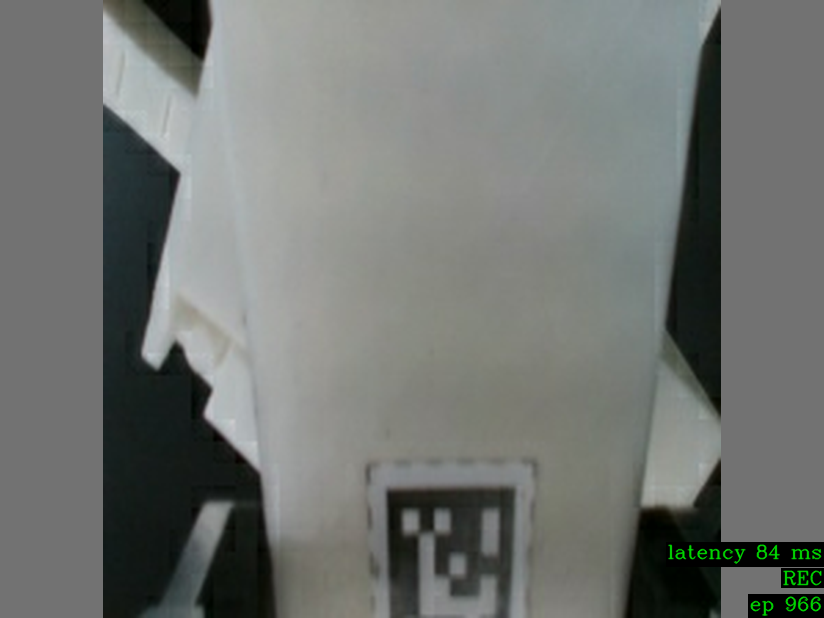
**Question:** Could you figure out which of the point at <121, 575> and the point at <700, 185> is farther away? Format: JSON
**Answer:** {"value": "point at <121, 575>"}

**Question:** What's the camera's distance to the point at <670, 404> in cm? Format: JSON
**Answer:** {"value_cm": 9.9}

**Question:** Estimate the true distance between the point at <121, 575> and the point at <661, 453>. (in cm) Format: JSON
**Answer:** {"value_cm": 31.1}

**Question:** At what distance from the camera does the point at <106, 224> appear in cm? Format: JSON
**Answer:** {"value_cm": 22.5}

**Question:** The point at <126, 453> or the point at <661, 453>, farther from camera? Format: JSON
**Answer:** {"value": "point at <126, 453>"}

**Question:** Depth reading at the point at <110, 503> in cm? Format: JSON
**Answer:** {"value_cm": 26.4}

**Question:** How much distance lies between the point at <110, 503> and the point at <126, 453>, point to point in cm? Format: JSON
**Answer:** {"value_cm": 2.5}

